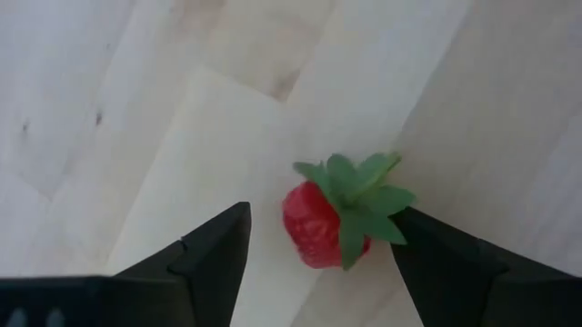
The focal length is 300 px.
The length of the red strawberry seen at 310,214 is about 28mm.
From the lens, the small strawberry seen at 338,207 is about 91mm away.
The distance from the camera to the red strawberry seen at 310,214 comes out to 90mm.
